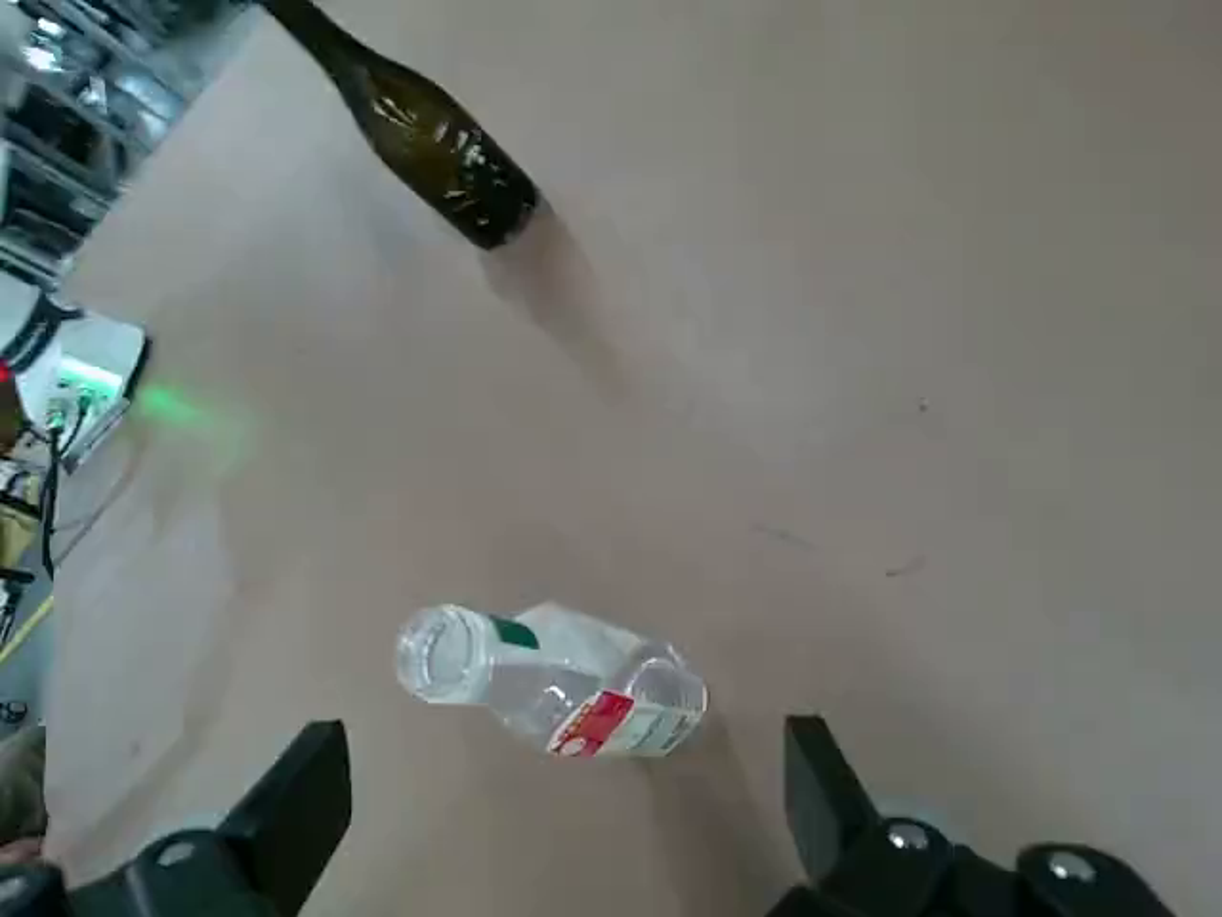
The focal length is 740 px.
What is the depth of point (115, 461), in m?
1.044
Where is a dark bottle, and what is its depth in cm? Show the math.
Location: (413, 125)
Edges: (368, 140), (425, 79)
Apparent span = √((425 − 368)² + (140 − 79)²) = 83 px
True span ≈ 7.2 cm
Depth = focal length × true span ÷ apparent span = 740 × 7.2 ÷ 83 = 64.2 cm
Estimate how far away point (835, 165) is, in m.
0.539
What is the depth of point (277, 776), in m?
0.116
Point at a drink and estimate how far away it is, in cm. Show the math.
Location: (579, 686)
Edges: (528, 741), (574, 611)
Apparent span = √((574 − 528)² + (741 − 611)²) = 138 px
True span ≈ 6.3 cm
Depth = focal length × true span ÷ apparent span = 740 × 6.3 ÷ 138 = 33.8 cm
